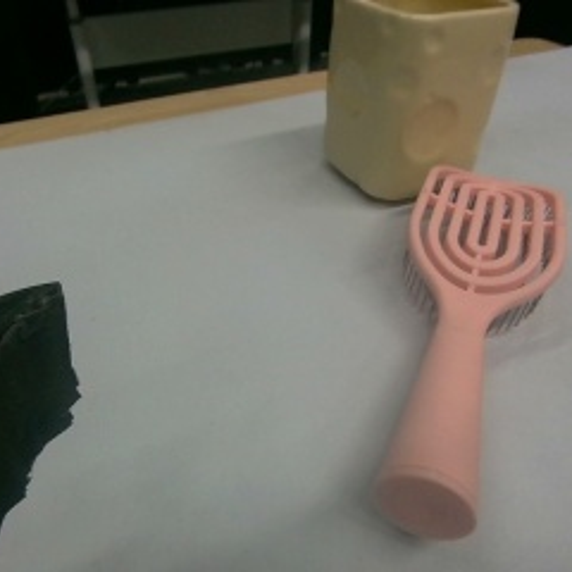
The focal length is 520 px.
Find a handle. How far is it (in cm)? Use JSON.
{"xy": [430, 477], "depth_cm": 15.1}
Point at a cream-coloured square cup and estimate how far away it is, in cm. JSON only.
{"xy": [418, 51], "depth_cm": 26.2}
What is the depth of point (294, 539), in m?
0.171
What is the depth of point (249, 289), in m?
0.265
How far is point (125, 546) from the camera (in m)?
0.168
